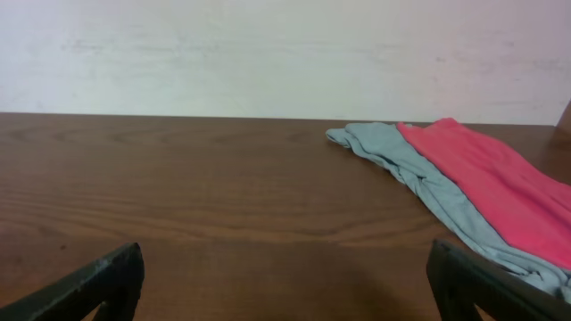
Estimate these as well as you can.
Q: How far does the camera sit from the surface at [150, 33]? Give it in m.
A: 0.537
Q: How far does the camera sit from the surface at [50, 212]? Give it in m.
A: 0.354
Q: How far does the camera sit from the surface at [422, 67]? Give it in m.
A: 0.555
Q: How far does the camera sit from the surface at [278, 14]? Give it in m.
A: 0.514
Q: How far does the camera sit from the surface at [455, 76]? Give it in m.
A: 0.562
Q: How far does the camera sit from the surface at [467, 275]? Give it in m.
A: 0.075
